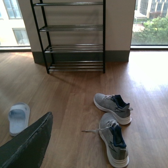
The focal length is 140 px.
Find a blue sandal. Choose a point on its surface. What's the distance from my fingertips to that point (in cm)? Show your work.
Where the fingertips would meet: at (110, 116), depth: about 10.0 cm
Blue sandal: at (18, 117), depth: about 74.9 cm
Forward = object depth - fingertip depth = 74.9 - 10.0 = 64.9 cm
Right of the fingertips: about -44.7 cm
Down from the fingertips: about 15.0 cm
Straight-line distance = sqrt(forward^2 + right^2 + down^2) = sqrt(64.9^2 + (-44.7)^2 + 15.0^2) = 80.2 cm
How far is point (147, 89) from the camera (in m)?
1.003
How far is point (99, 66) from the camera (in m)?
1.338
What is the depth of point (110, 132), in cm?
58.8
